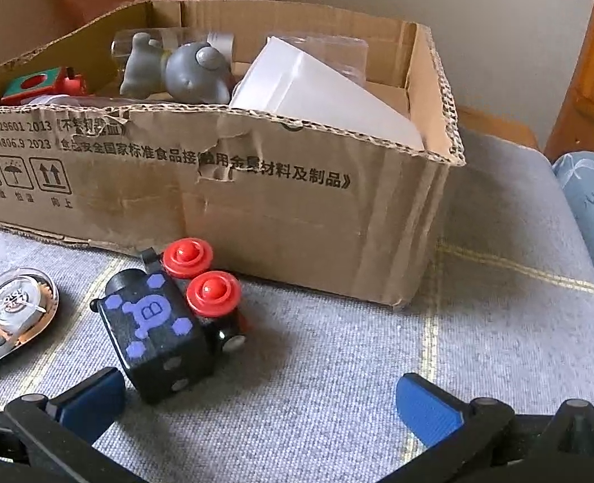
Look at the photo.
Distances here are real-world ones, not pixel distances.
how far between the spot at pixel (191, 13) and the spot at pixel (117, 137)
0.255 meters
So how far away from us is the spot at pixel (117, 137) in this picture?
0.141 meters
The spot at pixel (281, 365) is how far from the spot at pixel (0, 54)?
0.683 meters
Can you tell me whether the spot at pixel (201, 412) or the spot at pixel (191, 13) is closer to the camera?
the spot at pixel (201, 412)
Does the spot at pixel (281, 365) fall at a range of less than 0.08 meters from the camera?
no
